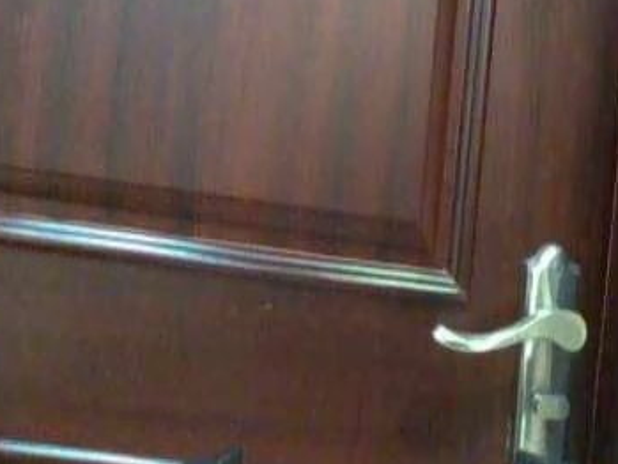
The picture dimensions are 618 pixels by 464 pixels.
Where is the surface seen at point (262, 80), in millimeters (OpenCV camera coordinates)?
(-35, -91, 475)

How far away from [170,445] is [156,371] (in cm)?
4.7

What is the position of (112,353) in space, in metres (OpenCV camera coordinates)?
(-0.157, 0.074, 0.477)

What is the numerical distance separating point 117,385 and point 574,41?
1.404 feet

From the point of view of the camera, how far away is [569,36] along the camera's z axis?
46.5 centimetres

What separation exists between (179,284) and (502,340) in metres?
0.256

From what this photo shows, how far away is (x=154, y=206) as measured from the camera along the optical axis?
47.7cm

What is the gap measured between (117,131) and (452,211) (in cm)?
27.4

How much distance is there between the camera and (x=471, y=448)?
466mm

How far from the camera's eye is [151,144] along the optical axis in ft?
1.566

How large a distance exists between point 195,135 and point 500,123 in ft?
0.812

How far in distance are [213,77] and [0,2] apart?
0.560 ft

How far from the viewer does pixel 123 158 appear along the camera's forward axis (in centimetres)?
47.8

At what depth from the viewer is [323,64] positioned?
18.63 inches

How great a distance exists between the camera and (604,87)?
46.3cm

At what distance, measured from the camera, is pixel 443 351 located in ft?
1.533

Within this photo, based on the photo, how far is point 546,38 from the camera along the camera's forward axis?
1.527ft

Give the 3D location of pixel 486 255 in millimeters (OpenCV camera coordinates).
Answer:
(147, 15, 467)
